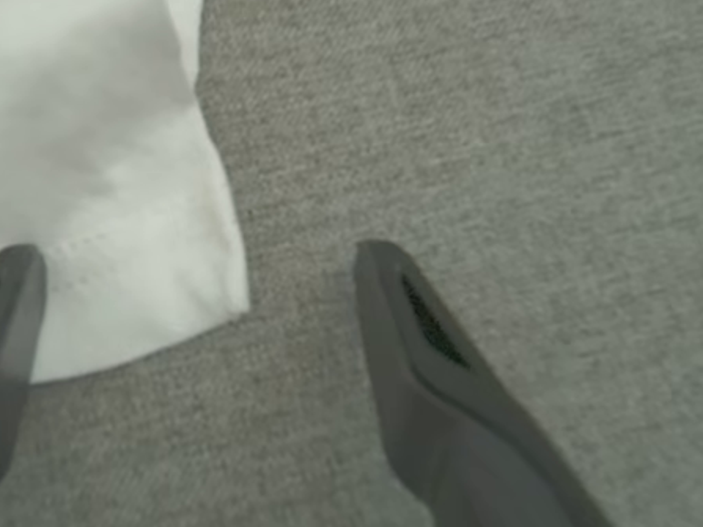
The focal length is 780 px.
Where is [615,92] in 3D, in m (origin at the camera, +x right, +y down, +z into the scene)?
(0.038, -0.026, 0.125)

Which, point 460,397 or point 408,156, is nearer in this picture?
point 460,397

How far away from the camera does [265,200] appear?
0.355ft

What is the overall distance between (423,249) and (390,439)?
30 mm

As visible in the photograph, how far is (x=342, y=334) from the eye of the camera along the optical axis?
108 mm

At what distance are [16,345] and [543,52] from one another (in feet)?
0.287

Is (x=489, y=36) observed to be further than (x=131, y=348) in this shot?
Yes

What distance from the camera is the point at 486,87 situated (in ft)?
0.394

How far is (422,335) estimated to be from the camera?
0.092 m

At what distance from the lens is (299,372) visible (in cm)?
10.5

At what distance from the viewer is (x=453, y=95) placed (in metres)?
0.119

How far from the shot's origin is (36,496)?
94mm

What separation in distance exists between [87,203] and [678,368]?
0.083 meters

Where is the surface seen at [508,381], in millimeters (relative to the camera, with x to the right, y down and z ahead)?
(20, 15, 113)

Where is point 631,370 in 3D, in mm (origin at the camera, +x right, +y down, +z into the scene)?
(37, 14, 118)

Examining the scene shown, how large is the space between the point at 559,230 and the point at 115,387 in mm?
65

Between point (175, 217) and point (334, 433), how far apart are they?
1.37 inches

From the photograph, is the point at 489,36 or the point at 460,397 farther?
the point at 489,36

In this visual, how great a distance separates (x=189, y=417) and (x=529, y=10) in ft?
0.261

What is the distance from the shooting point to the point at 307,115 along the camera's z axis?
0.368ft

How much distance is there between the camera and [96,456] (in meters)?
0.097
